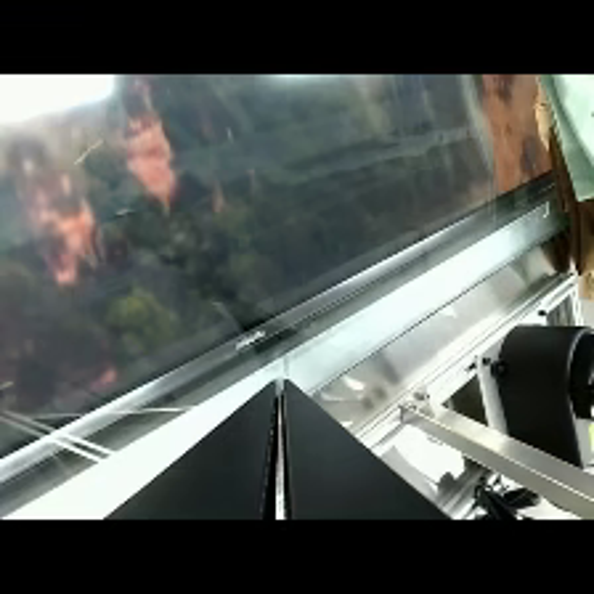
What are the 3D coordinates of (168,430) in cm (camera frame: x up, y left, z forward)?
(-7.9, 6.9, 40.8)

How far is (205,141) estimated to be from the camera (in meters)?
0.426

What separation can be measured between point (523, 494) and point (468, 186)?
1.067 ft

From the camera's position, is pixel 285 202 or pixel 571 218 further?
pixel 571 218

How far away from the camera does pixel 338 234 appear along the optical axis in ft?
1.709

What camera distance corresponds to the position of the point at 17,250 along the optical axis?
1.131 feet

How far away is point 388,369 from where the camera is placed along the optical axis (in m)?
0.560

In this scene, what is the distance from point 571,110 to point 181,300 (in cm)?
50.5

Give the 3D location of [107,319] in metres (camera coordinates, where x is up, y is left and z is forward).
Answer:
(-0.008, 0.102, 0.384)

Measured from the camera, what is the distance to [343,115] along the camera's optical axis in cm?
51.5

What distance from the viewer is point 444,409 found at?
53.2 cm

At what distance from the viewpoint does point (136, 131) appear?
39.2 cm

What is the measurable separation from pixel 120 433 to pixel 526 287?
518 millimetres

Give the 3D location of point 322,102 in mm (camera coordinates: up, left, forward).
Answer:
(160, -36, 497)

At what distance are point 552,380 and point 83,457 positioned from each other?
437mm

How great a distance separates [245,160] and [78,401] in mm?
201

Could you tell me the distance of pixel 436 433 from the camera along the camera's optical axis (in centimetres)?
50.1

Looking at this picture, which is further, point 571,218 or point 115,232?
point 571,218

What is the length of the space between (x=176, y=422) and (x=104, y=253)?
118 millimetres

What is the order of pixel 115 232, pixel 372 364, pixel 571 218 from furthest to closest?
pixel 571 218 → pixel 372 364 → pixel 115 232

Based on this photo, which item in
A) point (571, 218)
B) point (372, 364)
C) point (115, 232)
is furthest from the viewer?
point (571, 218)

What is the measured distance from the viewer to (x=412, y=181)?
0.584 meters

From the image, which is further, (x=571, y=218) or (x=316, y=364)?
(x=571, y=218)
